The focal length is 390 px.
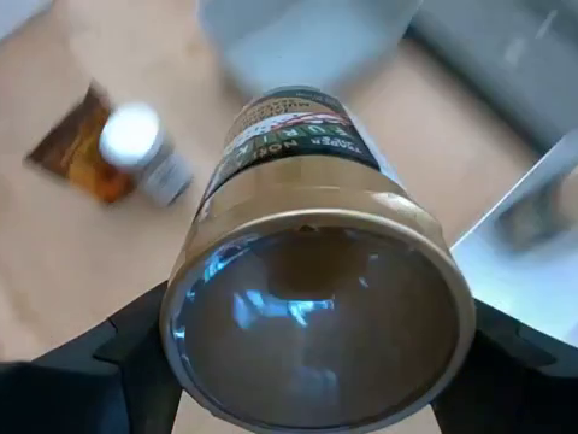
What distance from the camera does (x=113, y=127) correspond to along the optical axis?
300 mm

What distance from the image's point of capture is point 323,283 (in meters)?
0.08

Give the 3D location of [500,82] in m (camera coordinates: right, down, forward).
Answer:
(0.224, -0.143, 0.428)

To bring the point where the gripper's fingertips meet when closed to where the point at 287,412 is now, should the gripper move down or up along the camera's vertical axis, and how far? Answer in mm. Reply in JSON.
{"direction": "down", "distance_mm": 23}

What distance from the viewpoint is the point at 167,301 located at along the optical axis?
0.07 metres

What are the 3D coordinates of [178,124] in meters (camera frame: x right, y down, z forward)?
(-0.121, -0.101, 0.419)

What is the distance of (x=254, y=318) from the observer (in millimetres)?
77

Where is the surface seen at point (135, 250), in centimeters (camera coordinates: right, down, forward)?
(-15.4, 3.3, 38.0)

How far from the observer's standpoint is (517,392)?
6.6 cm

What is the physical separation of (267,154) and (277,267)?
2.5cm

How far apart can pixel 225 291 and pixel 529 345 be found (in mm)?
53

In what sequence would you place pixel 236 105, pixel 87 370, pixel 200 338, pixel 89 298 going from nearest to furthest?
1. pixel 87 370
2. pixel 200 338
3. pixel 89 298
4. pixel 236 105

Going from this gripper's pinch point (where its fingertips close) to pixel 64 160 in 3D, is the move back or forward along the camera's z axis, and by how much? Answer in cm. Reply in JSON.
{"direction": "forward", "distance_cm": 19.5}

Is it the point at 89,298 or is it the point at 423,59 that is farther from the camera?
the point at 423,59

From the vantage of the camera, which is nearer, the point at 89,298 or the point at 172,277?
the point at 172,277

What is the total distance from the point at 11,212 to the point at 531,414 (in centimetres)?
46.7

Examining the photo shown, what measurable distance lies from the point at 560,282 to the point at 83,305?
0.43 metres

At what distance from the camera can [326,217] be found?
0.204ft

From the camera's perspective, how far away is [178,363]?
0.239 ft

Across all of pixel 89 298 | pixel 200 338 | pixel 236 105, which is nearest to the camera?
pixel 200 338

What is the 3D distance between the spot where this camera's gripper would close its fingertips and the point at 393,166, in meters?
0.32

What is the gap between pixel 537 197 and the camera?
1.035ft

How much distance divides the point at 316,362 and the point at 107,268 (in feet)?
1.14

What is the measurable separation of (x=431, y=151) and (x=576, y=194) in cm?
15.1

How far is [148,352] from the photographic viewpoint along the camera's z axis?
0.07m

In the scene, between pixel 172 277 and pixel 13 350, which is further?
pixel 13 350

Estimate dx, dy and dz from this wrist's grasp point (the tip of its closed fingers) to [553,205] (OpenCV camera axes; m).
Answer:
(0.189, -0.027, 0.186)
